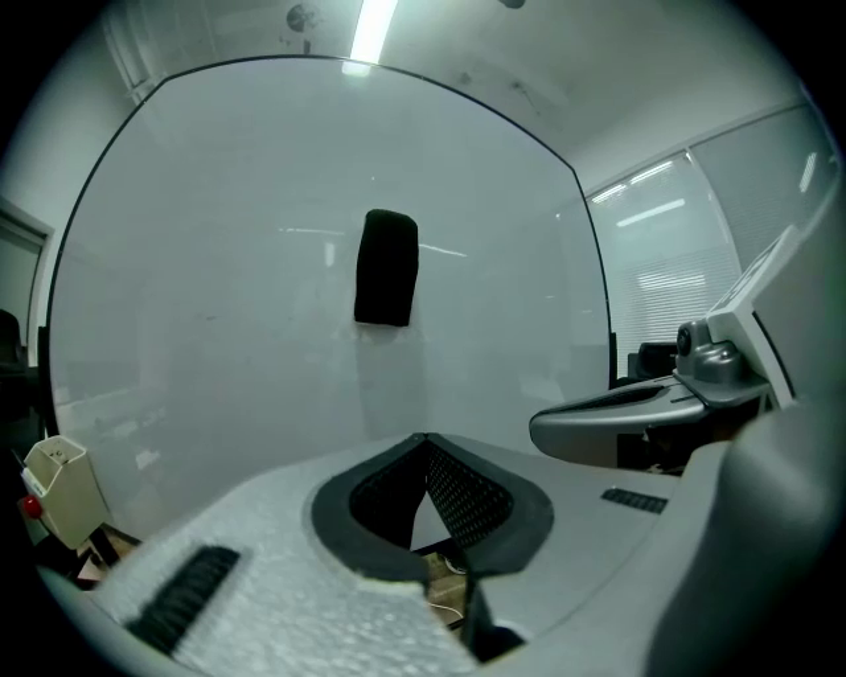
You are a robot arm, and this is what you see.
Q1. what depth is the dark block at (387,267) at
1. 0.28 m 2. 0.19 m
A1. 2.

Q2. Is the dark block at (387,267)'s width under 0.04 m?
1. No 2. Yes
A2. 1.

